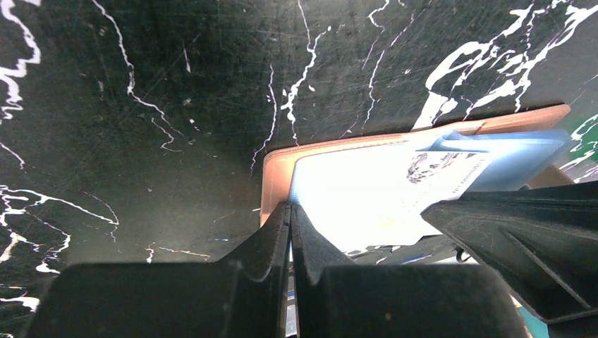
Q1. Determine whether pixel (254,229) is positioned farther from the camera than pixel (451,75). (Y/N)
A1. Y.

Q2. Determine the additional camera distance of pixel (436,106) over pixel (247,22). Answer in m. Roughly is fine.
A2. About 0.05 m.

Q3. So how far is pixel (247,22) from pixel (254,229) (m)? Roughly is fine.
A3. About 0.12 m.

Q4. the depth at pixel (356,222) (m)? Roughly is fine.
A4. About 0.17 m.

Q5. For this image, determine the depth of pixel (517,123). Answer in m. Roughly is fine.
A5. About 0.15 m.

